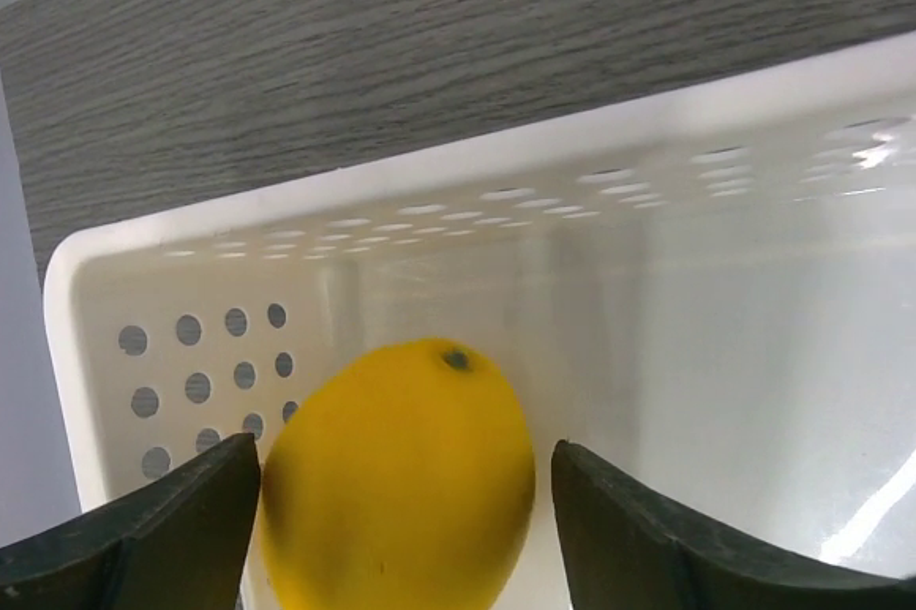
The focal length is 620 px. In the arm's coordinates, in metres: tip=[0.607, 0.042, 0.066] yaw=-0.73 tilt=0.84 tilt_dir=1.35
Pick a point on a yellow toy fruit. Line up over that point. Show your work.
Yellow toy fruit: pixel (400, 474)
Going straight down, the gripper lands at: (403, 449)
Error right in the image ≈ 0.011 m
Error up in the image ≈ 0.002 m
Image right, in the arm's axes = (cos(yaw), sin(yaw)) = (cos(-0.73), sin(-0.73)) = (0.745, -0.667)
Image up, in the arm's axes = (-sin(yaw), cos(yaw)) = (0.667, 0.745)
Move = error right * image right + error up * image up = 0.011 * (0.745, -0.667) + 0.002 * (0.667, 0.745) = (0.010, -0.006) m
Goal = tip + move = (0.607, 0.042) + (0.010, -0.006) = (0.617, 0.036) m
Length of the move = sqrt(0.010^2 + (-0.006)^2) = 0.012 m
Lined up already (within 0.02 m)? 0.012 < 0.02, so yes
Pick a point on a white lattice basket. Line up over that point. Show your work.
White lattice basket: pixel (684, 266)
Going straight down, the gripper lands at: (403, 449)
Error right in the image ≈ 0.057 m
Error up in the image ≈ 0.044 m
Image right, in the arm's axes = (cos(yaw), sin(yaw)) = (cos(-0.73), sin(-0.73)) = (0.745, -0.667)
Image up, in the arm's axes = (-sin(yaw), cos(yaw)) = (0.667, 0.745)
Move = error right * image right + error up * image up = 0.057 * (0.745, -0.667) + 0.044 * (0.667, 0.745) = (0.072, -0.005) m
Goal = tip + move = (0.607, 0.042) + (0.072, -0.005) = (0.679, 0.037) m
Length of the move = sqrt(0.072^2 + (-0.005)^2) = 0.072 m
Lined up already (within 0.02 m)? 0.072 >= 0.02, so no
